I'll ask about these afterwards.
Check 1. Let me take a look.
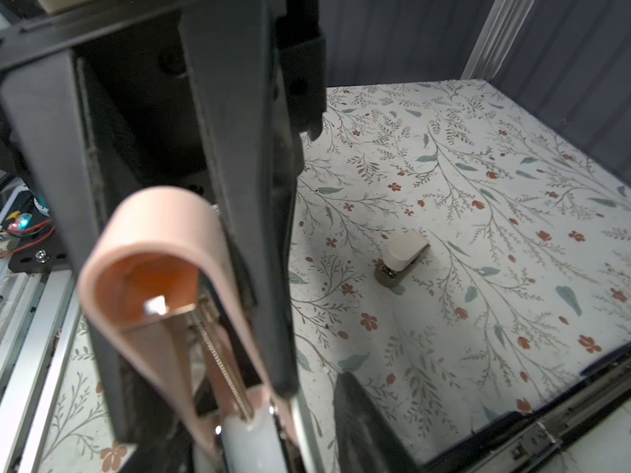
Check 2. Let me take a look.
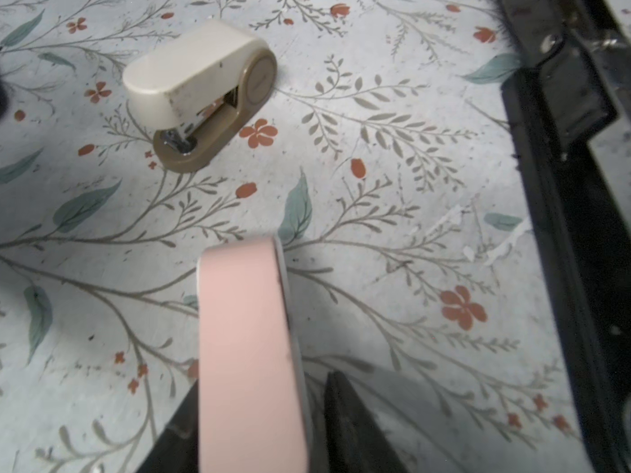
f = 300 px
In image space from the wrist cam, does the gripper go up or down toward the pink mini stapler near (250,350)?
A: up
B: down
A
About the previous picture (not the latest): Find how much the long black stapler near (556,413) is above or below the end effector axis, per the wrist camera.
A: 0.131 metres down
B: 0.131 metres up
A
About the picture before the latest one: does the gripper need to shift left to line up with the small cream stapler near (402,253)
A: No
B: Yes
A
